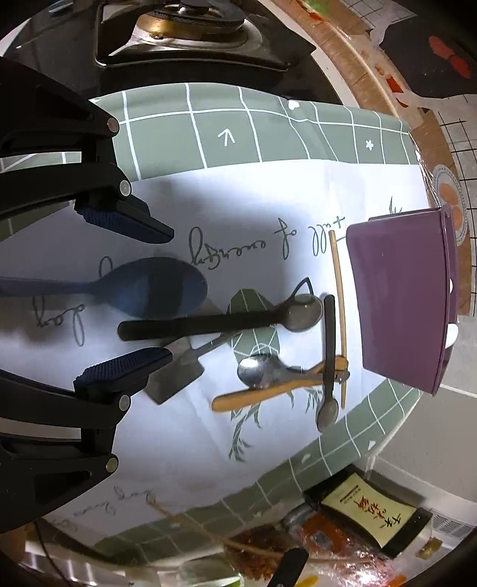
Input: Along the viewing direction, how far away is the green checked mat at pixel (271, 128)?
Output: 149mm
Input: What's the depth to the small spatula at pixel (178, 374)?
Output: 143mm
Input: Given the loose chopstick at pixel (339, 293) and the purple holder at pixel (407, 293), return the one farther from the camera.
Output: the loose chopstick
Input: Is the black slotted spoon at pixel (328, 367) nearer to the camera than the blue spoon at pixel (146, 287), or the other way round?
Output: the blue spoon
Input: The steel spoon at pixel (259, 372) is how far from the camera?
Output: 168mm
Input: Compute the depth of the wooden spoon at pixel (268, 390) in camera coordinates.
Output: 168mm
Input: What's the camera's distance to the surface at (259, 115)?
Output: 142mm
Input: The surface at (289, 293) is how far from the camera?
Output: 176mm
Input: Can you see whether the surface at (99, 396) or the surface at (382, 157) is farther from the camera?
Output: the surface at (382, 157)
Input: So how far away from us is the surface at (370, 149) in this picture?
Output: 190mm
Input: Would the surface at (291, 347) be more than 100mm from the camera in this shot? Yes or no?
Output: yes
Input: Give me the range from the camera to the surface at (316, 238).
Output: 183mm
